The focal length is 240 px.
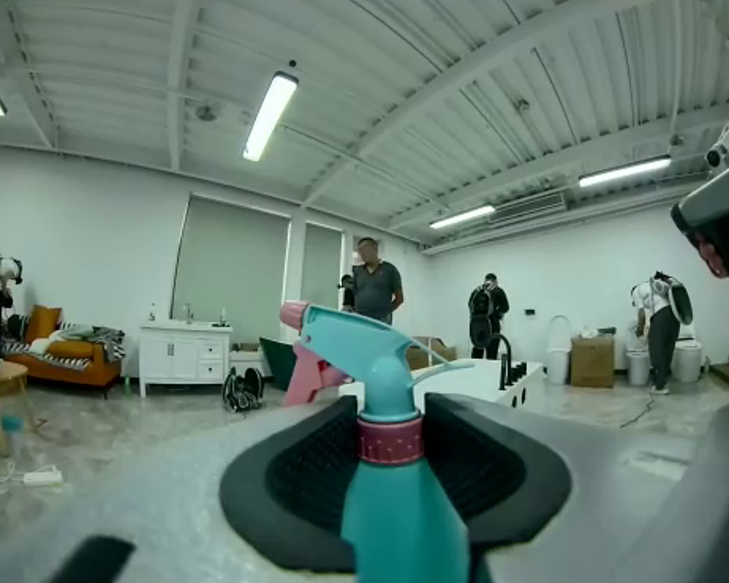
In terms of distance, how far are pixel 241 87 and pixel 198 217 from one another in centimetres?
198.8

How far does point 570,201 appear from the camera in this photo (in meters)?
3.14

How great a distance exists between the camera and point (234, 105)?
6.048 ft

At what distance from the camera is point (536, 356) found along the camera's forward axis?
11.554 ft

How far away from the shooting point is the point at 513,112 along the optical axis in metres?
1.75

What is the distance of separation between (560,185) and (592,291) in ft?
5.81

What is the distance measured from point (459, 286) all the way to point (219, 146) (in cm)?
488.7

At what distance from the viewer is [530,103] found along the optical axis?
1584 mm

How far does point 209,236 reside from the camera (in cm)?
308.3

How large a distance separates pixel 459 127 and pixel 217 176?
3.13m

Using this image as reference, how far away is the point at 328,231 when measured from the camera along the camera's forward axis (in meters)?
4.19

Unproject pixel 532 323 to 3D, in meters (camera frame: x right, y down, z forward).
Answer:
(2.964, 0.587, 3.656)

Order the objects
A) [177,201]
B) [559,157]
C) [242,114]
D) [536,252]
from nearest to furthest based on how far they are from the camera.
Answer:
1. [242,114]
2. [559,157]
3. [177,201]
4. [536,252]

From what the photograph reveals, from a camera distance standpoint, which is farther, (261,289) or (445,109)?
(261,289)

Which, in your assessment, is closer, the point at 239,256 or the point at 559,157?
the point at 559,157

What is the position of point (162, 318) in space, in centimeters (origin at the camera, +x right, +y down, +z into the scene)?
(-264.0, 36.5, 262.9)

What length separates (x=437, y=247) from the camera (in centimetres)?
503.9
